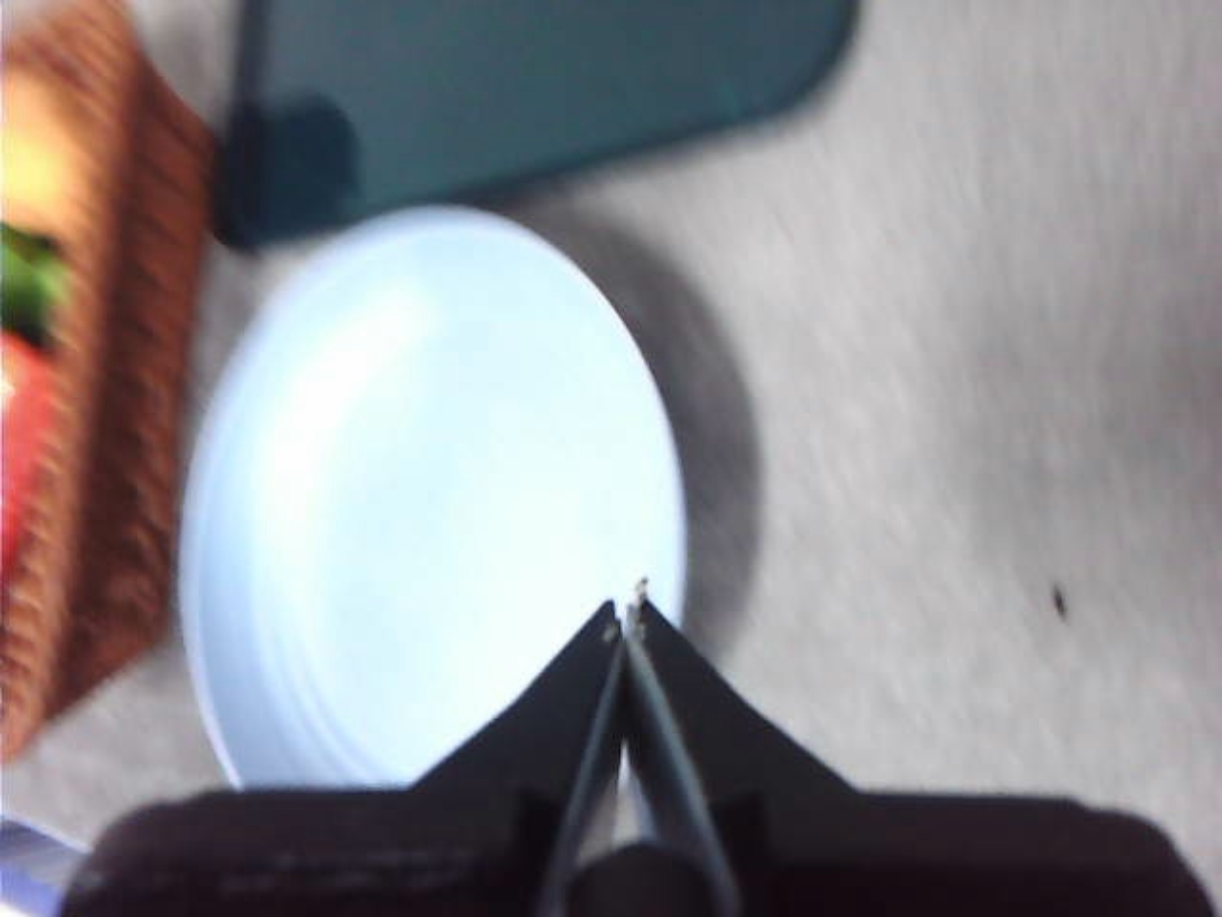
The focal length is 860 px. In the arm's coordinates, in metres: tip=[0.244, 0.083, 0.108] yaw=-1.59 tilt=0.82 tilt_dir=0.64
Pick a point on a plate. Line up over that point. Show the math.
Plate: pixel (434, 467)
Where the gripper would land: (855, 669)
Error right in the picture ~ -0.135 m
Error up in the picture ~ 0.064 m
Picture right, in the arm's axes = (cos(yaw), sin(yaw)) = (cos(-1.59), sin(-1.59)) = (-0.019, -1.000)
Picture up, in the arm's axes = (-sin(yaw), cos(yaw)) = (1.000, -0.019)
Move = error right * picture right + error up * picture up = -0.135 * (-0.019, -1.000) + 0.064 * (1.000, -0.019) = (0.067, 0.134) m
Target = tip + move = (0.244, 0.083) + (0.067, 0.134) = (0.311, 0.217) m
Length of the move = sqrt(0.067**2 + 0.134**2) = 0.150 m
Lined up already (within 0.02 m)? 0.150 >= 0.02, so no
